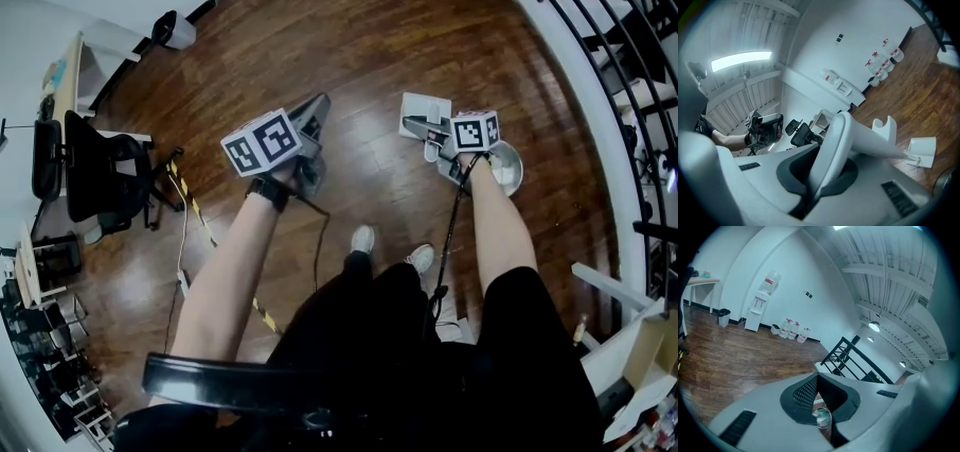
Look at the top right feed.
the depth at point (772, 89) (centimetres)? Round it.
About 252 centimetres
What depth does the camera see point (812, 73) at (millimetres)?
About 1819 millimetres
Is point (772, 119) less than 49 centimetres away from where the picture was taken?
Yes
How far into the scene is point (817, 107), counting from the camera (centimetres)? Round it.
About 256 centimetres
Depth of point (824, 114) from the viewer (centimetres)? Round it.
About 267 centimetres
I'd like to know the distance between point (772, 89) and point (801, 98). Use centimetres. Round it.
About 147 centimetres
